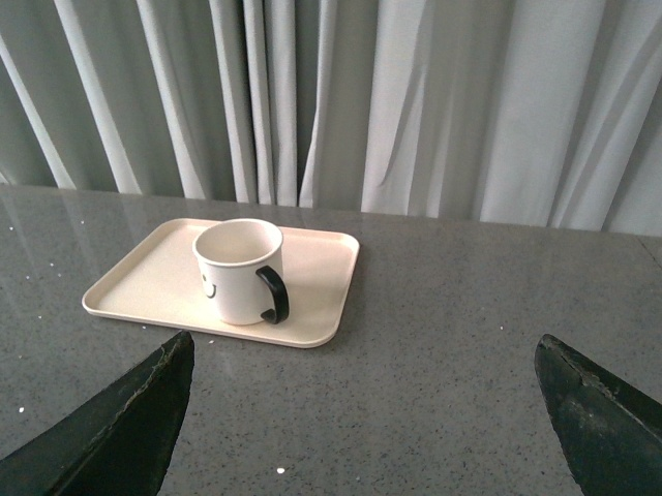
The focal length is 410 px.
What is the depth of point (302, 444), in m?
0.33
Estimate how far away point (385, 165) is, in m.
0.62
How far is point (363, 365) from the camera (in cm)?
40.3
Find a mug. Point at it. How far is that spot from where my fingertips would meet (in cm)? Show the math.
Where the fingertips would meet: pixel (363, 345), depth ≈ 10.0 cm
Mug: pixel (240, 271), depth ≈ 40.2 cm
Forward = object depth - fingertip depth = 40.2 - 10.0 = 30.2 cm
Right of the fingertips ≈ -9.6 cm
Down from the fingertips ≈ -0.5 cm
Straight-line distance = √(forward² + right² + down²) = √(30.2² + (-9.6)² + (-0.5)²) = 31.7 cm
